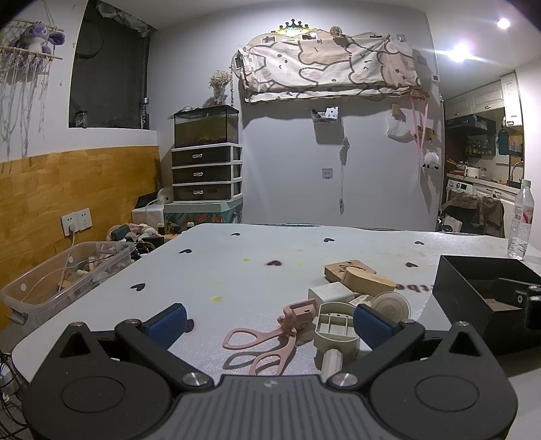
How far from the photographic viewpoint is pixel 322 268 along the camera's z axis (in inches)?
19.22

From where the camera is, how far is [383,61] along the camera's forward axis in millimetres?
986

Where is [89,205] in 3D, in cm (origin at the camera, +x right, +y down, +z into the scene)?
(-84.9, -19.0, 95.2)

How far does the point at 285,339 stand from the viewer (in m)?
0.29

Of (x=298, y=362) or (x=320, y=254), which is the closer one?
(x=298, y=362)

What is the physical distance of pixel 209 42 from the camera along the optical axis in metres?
1.15

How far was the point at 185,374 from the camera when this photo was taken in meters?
0.06

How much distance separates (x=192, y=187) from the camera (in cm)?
123.7

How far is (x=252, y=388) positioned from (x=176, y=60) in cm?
179.5

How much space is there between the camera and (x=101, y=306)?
35.0cm

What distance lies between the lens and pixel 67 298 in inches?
15.29

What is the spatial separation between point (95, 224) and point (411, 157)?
1.66 m

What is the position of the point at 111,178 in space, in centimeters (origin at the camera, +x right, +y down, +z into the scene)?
(-81.6, -34.7, 108.0)

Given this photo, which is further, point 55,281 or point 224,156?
point 224,156

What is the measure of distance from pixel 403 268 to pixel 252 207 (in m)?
1.08

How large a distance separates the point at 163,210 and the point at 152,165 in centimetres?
40.4

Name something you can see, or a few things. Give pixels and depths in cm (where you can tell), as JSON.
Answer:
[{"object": "white block", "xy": [330, 293], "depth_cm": 34.2}, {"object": "clear water bottle", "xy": [521, 220]}, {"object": "flat engraved wooden block", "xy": [336, 269], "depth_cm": 43.3}, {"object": "pink eyelash curler", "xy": [267, 335], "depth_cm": 27.8}, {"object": "cream ridged wheel", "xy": [392, 305], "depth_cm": 28.7}]
